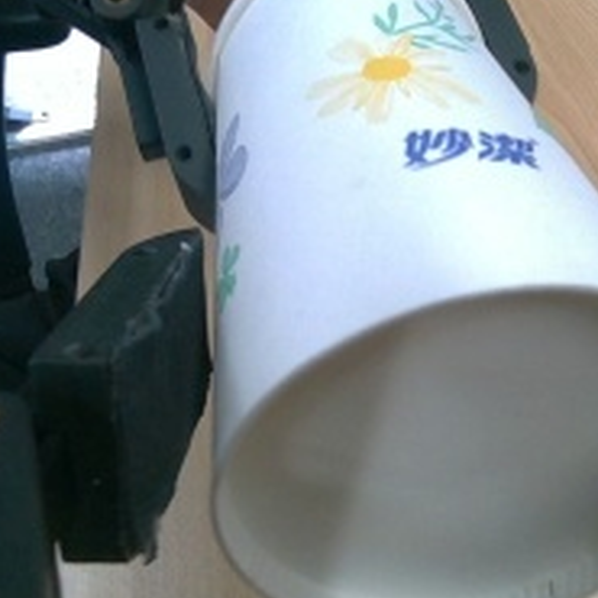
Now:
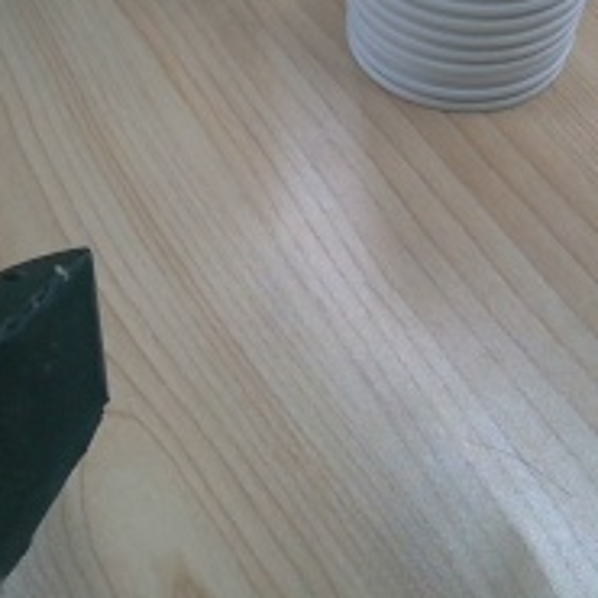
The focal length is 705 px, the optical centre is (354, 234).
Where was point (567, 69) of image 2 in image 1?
out of view
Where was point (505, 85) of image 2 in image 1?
out of view
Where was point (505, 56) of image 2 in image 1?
out of view
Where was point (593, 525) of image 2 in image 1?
out of view
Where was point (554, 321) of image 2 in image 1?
out of view
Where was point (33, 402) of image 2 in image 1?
on the gripper
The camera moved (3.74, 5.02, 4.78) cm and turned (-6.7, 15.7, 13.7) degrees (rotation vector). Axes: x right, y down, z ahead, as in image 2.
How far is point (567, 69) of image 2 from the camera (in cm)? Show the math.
In image 1: out of view, so can't triangulate
Depth by eye ≈ 22.5 cm
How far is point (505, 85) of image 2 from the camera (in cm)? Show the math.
In image 1: out of view, so can't triangulate
Depth by eye ≈ 20.7 cm
